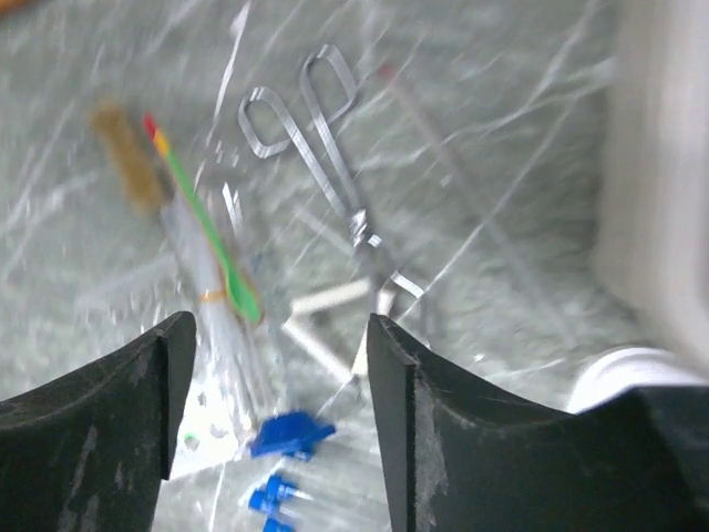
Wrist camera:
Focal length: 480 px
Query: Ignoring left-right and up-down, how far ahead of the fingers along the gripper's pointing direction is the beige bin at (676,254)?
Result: 91 millimetres.
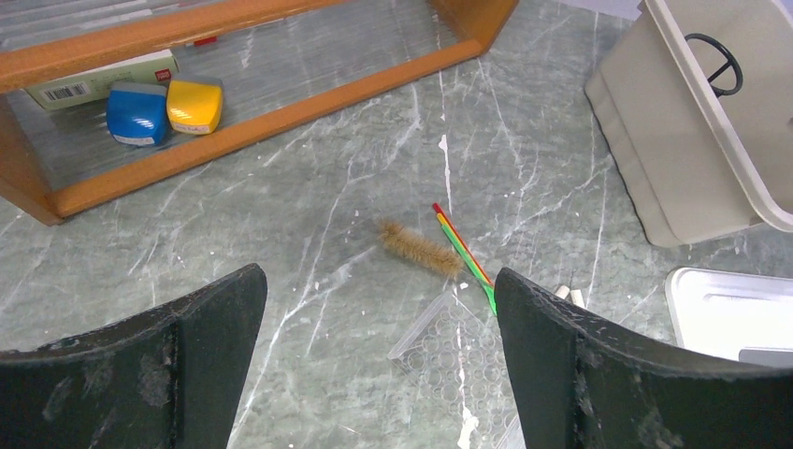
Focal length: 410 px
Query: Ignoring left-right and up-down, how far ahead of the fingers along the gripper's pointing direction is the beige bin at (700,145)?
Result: 234 millimetres.
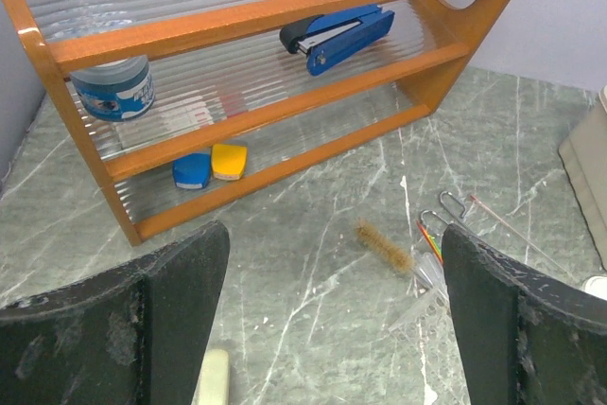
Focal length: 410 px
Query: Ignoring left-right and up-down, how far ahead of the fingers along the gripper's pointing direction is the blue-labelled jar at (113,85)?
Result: 198 millimetres.
